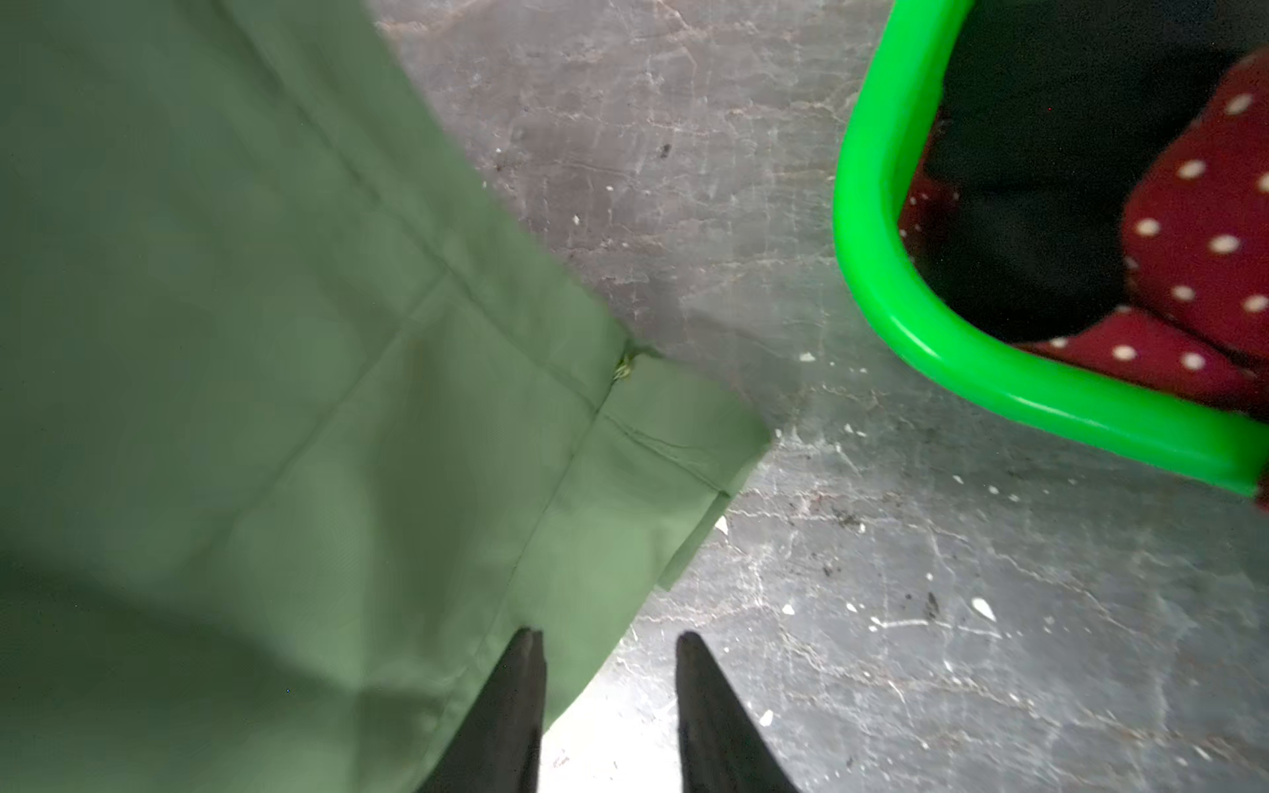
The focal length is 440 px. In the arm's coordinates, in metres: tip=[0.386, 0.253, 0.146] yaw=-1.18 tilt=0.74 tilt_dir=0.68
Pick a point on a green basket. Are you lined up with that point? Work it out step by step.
Green basket: at (1011, 392)
Spot straight below the gripper: (681, 574)
Offset right in the picture ≈ 0.100 m
Offset up in the picture ≈ 0.057 m
Picture right, in the arm's axes = (cos(yaw), sin(yaw)) = (cos(-1.18), sin(-1.18)) = (0.381, -0.925)
Picture up, in the arm's axes = (-sin(yaw), cos(yaw)) = (0.925, 0.381)
Move = offset right × picture right + offset up × picture up = 0.100 × (0.381, -0.925) + 0.057 × (0.925, 0.381) = (0.091, -0.071) m
Goal = tip + move = (0.386, 0.253) + (0.091, -0.071) = (0.477, 0.182) m
Distance to move = √(0.091² + (-0.071)²) = 0.115 m
Lined up (within 0.02 m)? 0.115 ≥ 0.02, so no
